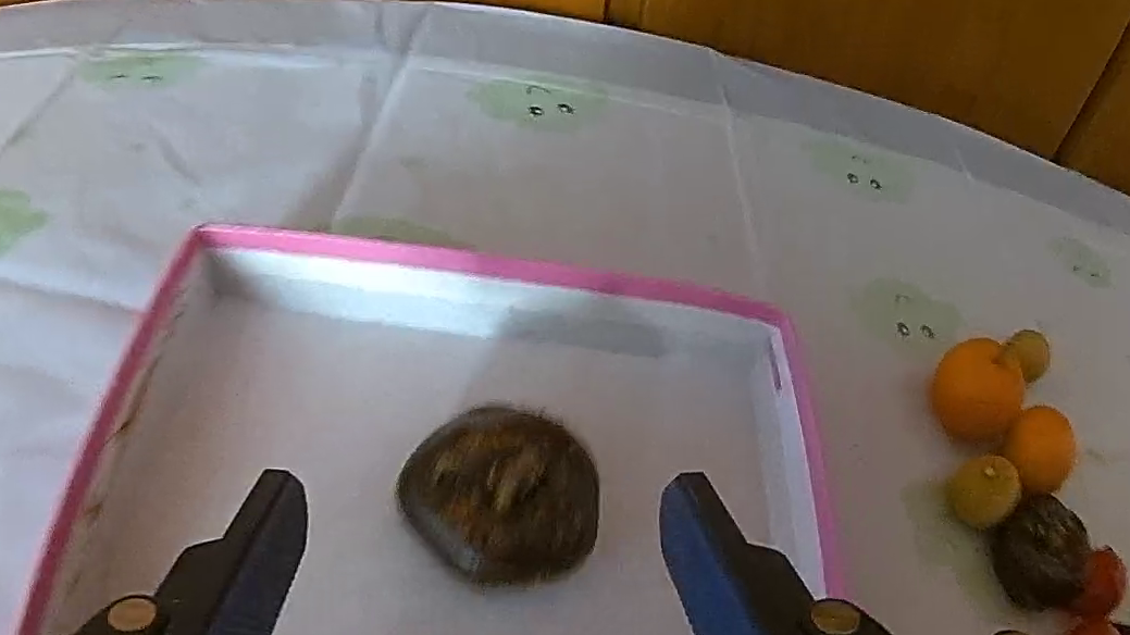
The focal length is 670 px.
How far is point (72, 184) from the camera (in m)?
0.246
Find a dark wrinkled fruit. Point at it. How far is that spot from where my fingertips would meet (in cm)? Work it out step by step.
Where the fingertips would meet: at (478, 477), depth ~ 13.1 cm
Dark wrinkled fruit: at (500, 489), depth ~ 15.0 cm
Forward = object depth - fingertip depth = 15.0 - 13.1 = 1.9 cm
Right of the fingertips ~ 0.5 cm
Down from the fingertips ~ 0.8 cm
Straight-line distance = sqrt(forward**2 + right**2 + down**2) = sqrt(1.9**2 + 0.5**2 + 0.8**2) = 2.1 cm
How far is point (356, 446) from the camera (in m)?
0.182
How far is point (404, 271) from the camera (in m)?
0.197
